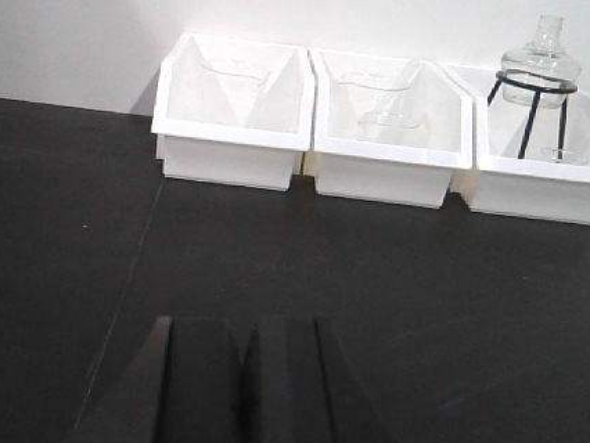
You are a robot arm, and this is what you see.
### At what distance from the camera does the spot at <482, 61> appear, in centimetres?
86.4 cm

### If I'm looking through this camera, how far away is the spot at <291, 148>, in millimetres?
655 mm

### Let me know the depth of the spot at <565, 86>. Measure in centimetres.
71.0 cm

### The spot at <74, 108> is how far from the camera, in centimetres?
84.9 cm

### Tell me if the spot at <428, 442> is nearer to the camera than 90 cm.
Yep

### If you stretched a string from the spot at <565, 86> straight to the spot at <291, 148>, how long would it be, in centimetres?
28.7 cm

